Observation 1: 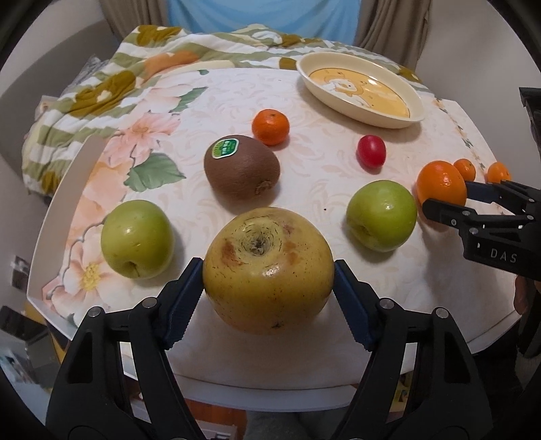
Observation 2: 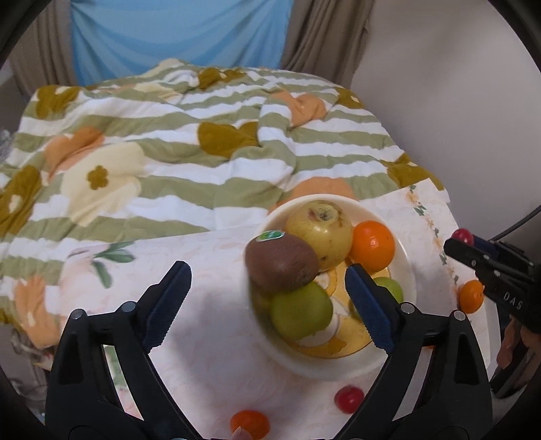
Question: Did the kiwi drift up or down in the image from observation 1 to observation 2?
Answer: down

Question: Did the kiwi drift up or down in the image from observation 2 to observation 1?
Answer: up

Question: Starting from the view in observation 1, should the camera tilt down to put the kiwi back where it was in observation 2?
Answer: no

